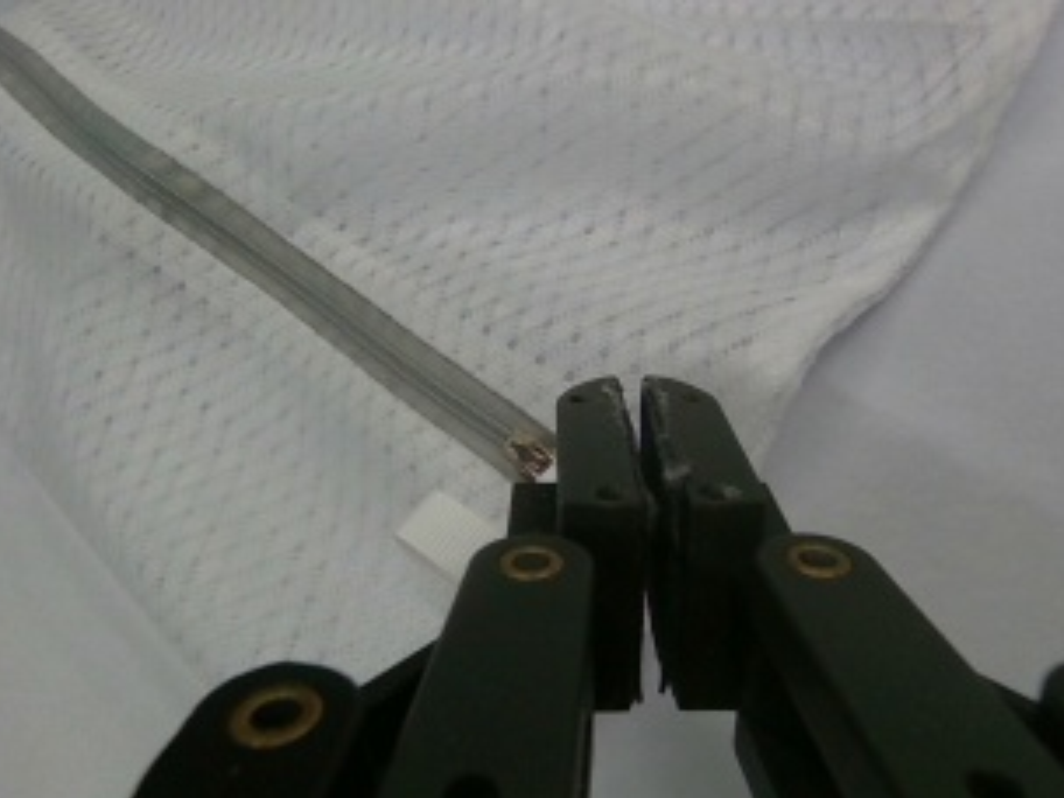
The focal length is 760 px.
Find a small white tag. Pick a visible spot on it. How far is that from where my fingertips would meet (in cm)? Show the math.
Where the fingertips would meet: pixel (646, 463), depth ≈ 11.2 cm
Small white tag: pixel (442, 526), depth ≈ 13.1 cm
Forward = object depth − fingertip depth = 13.1 − 11.2 = 1.9 cm
Right of the fingertips ≈ -3.3 cm
Down from the fingertips ≈ 1.2 cm
Distance = √(forward² + right² + down²) = √(1.9² + (-3.3)² + 1.2²) = 4.0 cm
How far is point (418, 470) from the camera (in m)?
0.138
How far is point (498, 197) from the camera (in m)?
0.169
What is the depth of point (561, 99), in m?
0.171
